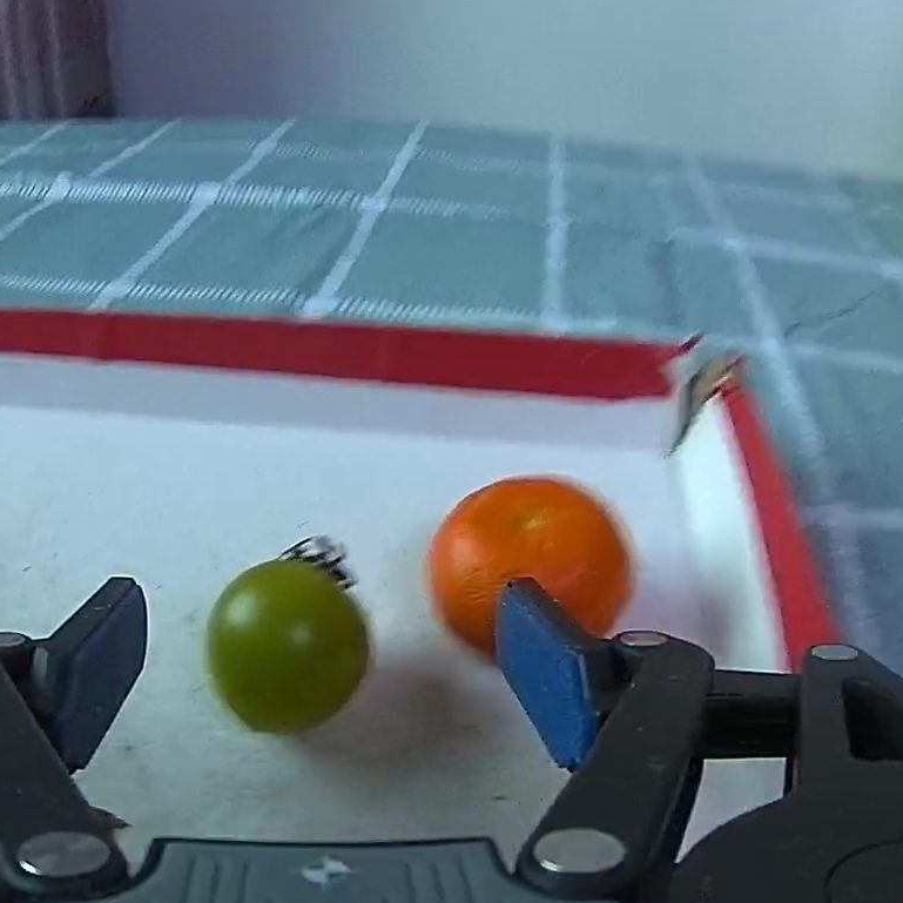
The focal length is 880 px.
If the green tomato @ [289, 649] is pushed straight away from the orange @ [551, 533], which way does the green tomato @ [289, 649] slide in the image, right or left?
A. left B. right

A

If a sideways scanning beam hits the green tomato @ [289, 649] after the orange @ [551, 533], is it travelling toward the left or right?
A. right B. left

B

